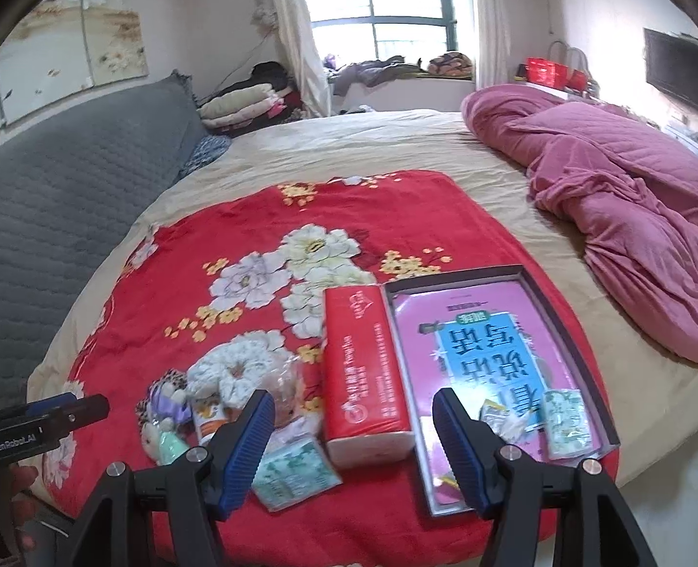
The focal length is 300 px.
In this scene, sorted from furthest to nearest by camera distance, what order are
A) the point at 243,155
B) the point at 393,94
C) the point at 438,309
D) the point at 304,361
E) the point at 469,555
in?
the point at 393,94 → the point at 243,155 → the point at 438,309 → the point at 304,361 → the point at 469,555

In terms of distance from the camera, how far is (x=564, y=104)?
29.40 inches

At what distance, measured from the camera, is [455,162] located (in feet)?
2.773

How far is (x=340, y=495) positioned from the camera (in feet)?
0.748

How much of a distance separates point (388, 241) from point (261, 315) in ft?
0.860

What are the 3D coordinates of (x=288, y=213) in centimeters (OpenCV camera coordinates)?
(-13.6, -16.1, 66.1)

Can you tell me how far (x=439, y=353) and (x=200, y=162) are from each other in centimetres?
145.6

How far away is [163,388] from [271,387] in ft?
0.530

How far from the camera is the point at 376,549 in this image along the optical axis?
192 mm

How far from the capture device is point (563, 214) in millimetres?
535

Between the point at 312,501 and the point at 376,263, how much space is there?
376 millimetres

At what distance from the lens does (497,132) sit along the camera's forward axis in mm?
831

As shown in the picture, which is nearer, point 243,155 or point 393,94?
point 243,155

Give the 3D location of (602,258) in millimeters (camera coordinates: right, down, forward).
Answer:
(440, -59, 383)

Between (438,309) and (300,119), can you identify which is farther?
(300,119)

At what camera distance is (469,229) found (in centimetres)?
54.3

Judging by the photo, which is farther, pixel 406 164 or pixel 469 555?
pixel 406 164

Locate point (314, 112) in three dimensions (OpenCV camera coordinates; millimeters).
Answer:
(-283, -1407, 2155)

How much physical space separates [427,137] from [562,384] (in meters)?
1.084

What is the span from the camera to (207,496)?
58 mm

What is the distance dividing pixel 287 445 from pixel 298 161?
97.7 cm

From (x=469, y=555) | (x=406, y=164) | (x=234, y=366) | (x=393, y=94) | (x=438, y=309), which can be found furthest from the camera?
(x=393, y=94)

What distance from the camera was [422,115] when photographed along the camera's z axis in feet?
4.747
